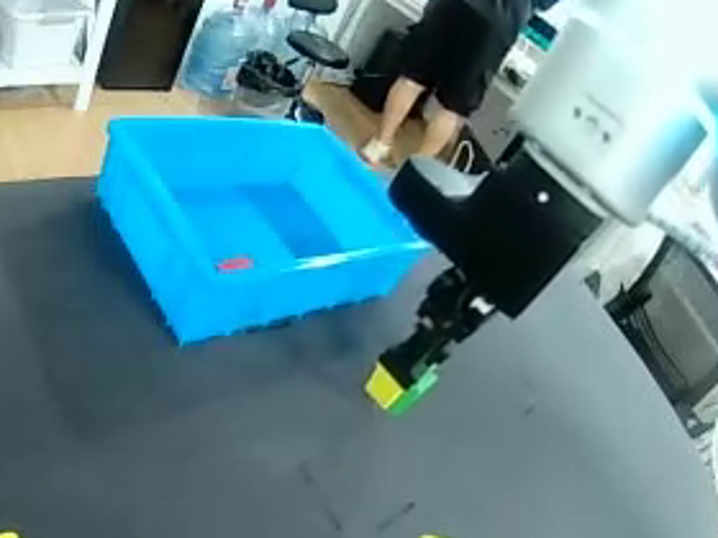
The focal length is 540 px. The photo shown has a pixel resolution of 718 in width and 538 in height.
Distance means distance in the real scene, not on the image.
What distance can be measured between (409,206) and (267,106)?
6.297 feet

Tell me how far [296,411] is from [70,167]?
4.658 feet

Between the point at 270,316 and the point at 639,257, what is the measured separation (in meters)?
2.857

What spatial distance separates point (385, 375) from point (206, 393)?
120 millimetres

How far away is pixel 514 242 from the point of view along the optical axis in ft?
0.910

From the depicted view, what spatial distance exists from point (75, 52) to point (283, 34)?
99.9 cm

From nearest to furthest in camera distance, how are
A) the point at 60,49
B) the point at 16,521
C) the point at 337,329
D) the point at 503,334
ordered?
the point at 16,521, the point at 337,329, the point at 503,334, the point at 60,49

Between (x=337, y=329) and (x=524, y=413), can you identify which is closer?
(x=337, y=329)

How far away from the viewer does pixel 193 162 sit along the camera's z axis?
0.428 m

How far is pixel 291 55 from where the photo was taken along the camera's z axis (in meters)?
2.358

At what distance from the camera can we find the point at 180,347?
33.3 centimetres

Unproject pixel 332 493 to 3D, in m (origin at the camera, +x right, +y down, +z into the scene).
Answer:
(-0.013, 0.139, 0.317)

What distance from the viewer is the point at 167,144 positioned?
1.296ft

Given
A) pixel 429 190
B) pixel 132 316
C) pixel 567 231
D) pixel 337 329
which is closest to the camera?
pixel 567 231

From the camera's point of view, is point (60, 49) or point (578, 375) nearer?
point (578, 375)

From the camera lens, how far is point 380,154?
2.480 metres

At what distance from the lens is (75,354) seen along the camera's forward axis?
0.938 ft

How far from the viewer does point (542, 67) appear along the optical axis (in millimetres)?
262

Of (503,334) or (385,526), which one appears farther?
(503,334)

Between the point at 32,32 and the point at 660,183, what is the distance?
5.773ft

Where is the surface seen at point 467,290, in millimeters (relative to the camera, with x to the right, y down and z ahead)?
(61, 11, 295)

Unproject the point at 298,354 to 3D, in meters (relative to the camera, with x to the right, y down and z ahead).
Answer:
(-0.043, 0.062, 0.384)

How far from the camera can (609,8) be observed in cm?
23.1
